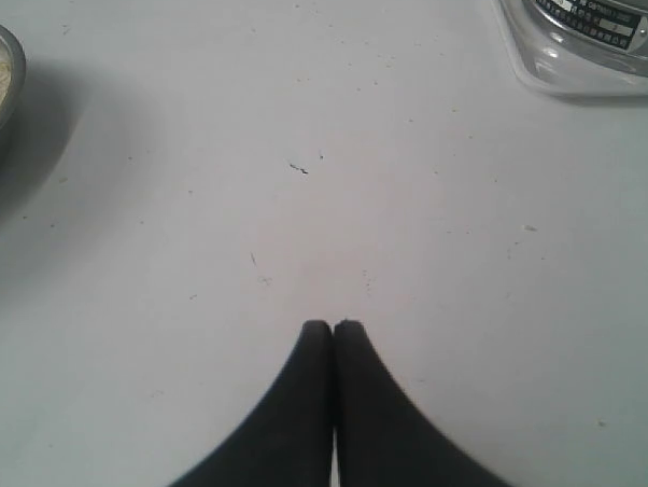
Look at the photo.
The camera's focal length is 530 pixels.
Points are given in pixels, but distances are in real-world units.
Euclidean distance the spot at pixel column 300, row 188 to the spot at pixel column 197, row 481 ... 25.0 cm.
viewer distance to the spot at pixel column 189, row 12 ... 44.1 cm.
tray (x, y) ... column 564, row 79
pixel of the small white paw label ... Small white paw label not found.
